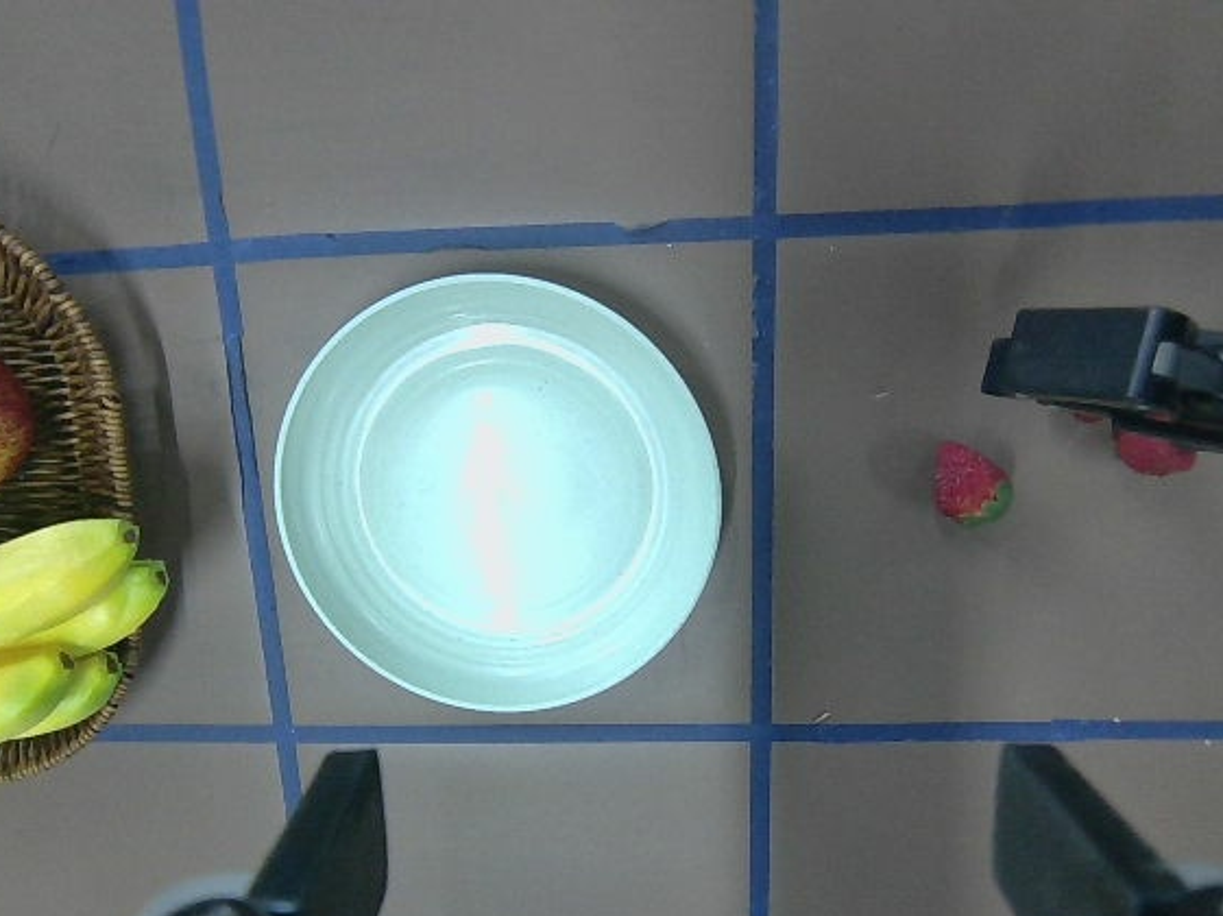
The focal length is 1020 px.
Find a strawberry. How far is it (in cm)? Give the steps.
Location: (973, 485)
Edge pixels: (936, 483), (1010, 483)
Apparent size = 1010 - 936 = 74 px
True size: about 3.0 cm
Depth = focal length * true size / apparent size = 1020 * 3.0 / 74 = 41.4 cm
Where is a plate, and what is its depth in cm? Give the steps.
Location: (498, 491)
Edge pixels: (275, 492), (720, 492)
Apparent size = 720 - 275 = 445 px
True size: about 19.6 cm
Depth = focal length * true size / apparent size = 1020 * 19.6 / 445 = 44.9 cm
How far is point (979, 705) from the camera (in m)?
0.485
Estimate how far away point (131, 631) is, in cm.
43.7
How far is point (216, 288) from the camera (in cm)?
45.5
